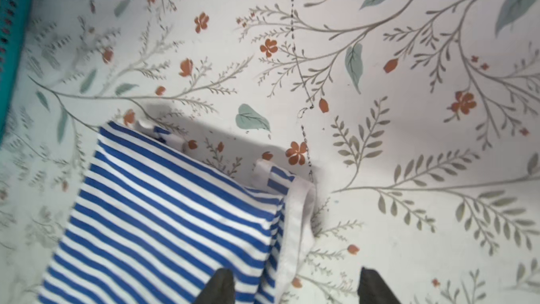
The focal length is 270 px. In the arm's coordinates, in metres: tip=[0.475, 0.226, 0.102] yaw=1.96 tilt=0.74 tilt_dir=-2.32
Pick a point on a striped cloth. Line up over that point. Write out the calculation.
Striped cloth: at (168, 222)
Spot straight below the gripper: (341, 240)
Error right in the image ≈ -0.112 m
Error up in the image ≈ 0.010 m
Image right, in the arm's axes = (cos(yaw), sin(yaw)) = (cos(1.96), sin(1.96)) = (-0.379, 0.925)
Image up, in the arm's axes = (-sin(yaw), cos(yaw)) = (-0.925, -0.379)
Move = error right * image right + error up * image up = -0.112 * (-0.379, 0.925) + 0.010 * (-0.925, -0.379) = (0.033, -0.107) m
Target = tip + move = (0.475, 0.226) + (0.033, -0.107) = (0.508, 0.119) m
Length of the move = sqrt(0.033^2 + (-0.107)^2) = 0.112 m
Lined up already (within 0.02 m)? 0.112 >= 0.02, so no
